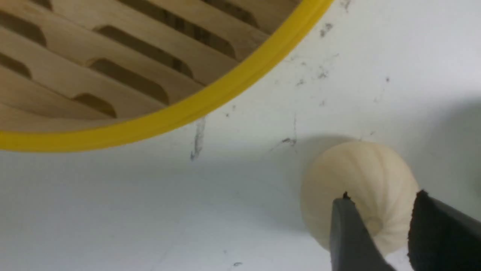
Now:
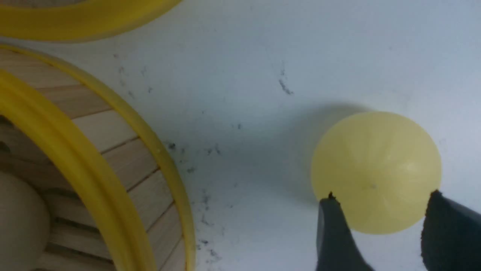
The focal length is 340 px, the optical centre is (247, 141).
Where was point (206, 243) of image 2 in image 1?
out of view
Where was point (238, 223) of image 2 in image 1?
out of view
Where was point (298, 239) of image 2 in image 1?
out of view
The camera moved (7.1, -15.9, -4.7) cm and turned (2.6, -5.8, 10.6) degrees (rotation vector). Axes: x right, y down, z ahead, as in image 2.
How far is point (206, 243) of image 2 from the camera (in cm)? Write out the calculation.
In image 1: out of view, so can't triangulate
Estimated depth ≈ 19.3 cm
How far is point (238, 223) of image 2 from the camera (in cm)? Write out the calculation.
In image 1: out of view, so can't triangulate
Estimated depth ≈ 18.8 cm
